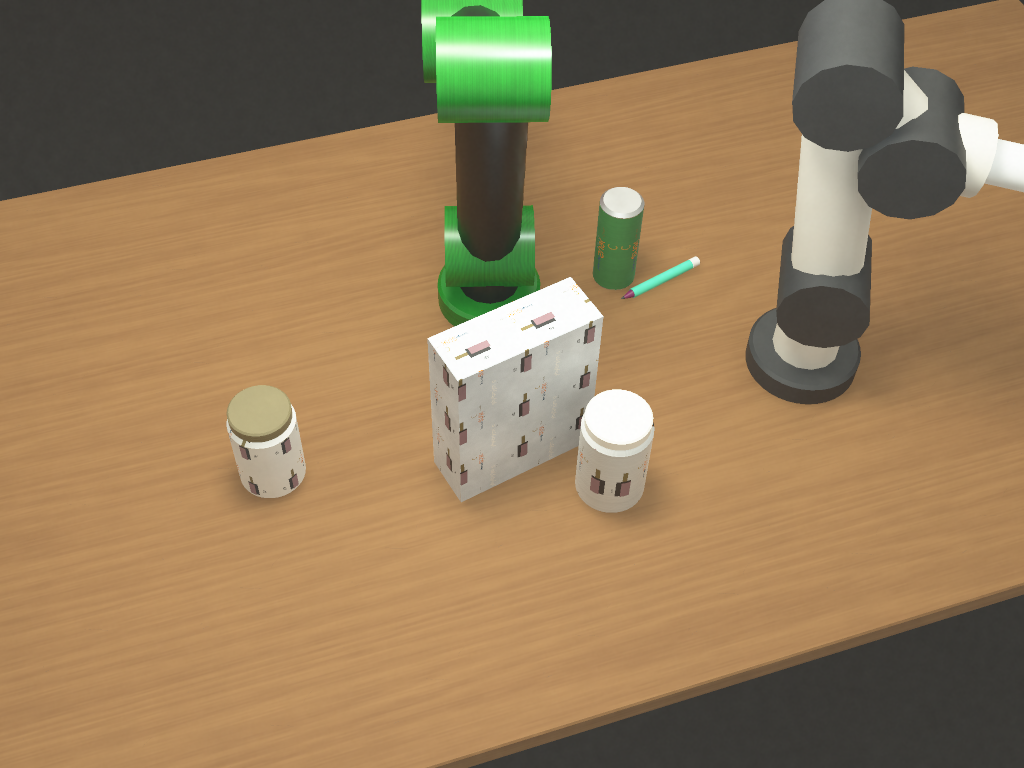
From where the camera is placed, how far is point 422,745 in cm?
124.1

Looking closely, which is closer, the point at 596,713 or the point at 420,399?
the point at 596,713

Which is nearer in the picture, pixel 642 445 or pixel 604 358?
pixel 642 445

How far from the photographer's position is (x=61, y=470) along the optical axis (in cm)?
142.9

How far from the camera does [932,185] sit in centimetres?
122.1

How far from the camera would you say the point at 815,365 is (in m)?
1.487

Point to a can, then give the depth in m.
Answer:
(617, 238), 1.532 m

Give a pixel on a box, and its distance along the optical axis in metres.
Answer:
[512,386], 1.298 metres

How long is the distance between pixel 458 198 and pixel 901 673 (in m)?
1.320

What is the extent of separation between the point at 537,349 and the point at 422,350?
0.302 meters

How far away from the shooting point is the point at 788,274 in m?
1.403

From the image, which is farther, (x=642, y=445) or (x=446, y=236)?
(x=446, y=236)

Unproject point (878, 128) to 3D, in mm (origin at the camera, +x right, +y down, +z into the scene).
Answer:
(339, -237, 1186)

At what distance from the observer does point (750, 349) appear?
59.61 inches

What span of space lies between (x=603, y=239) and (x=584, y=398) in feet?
0.808

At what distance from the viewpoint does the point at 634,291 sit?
1.594 meters

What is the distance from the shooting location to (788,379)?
58.37 inches

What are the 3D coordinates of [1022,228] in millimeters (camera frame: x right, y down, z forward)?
(674, -205, 1690)

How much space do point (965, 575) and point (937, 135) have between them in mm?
479
